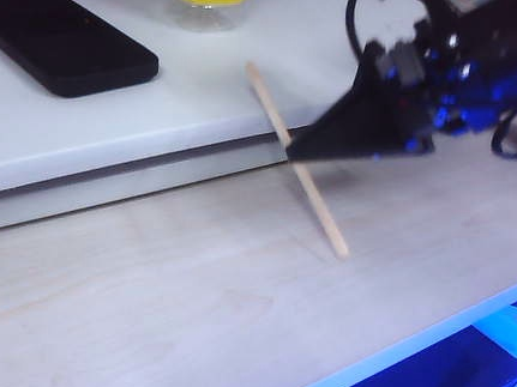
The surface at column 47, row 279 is 0.0 cm above the tabletop.
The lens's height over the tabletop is 22.7 cm.
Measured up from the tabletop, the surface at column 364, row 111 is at 8.7 cm.
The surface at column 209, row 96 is 5.6 cm above the tabletop.
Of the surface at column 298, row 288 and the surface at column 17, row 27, the surface at column 17, row 27 is higher.
